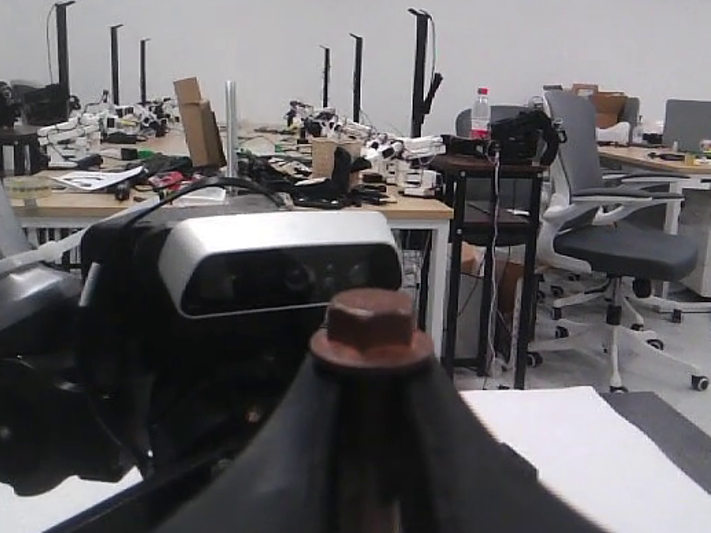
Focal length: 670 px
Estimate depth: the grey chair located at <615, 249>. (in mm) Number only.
2599
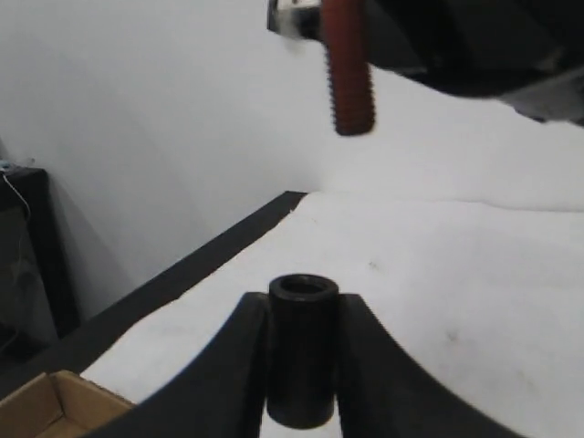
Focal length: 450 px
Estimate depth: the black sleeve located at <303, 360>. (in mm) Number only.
108
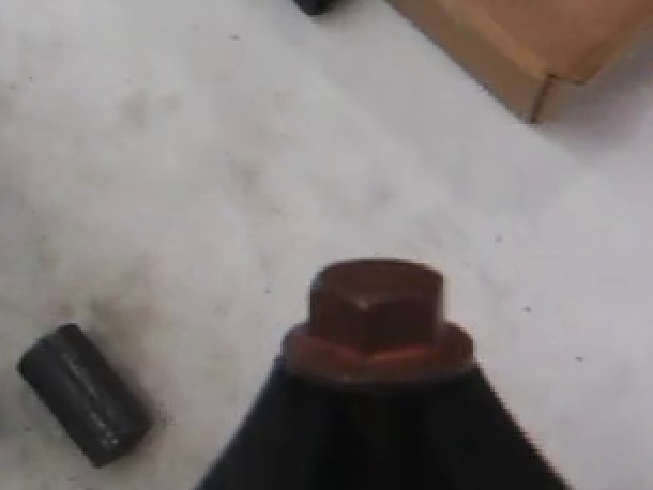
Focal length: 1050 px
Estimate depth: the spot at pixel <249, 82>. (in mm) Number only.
302
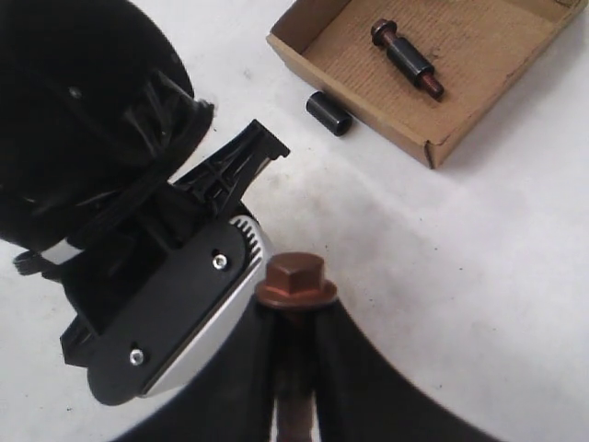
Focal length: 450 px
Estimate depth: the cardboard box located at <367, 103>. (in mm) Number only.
285
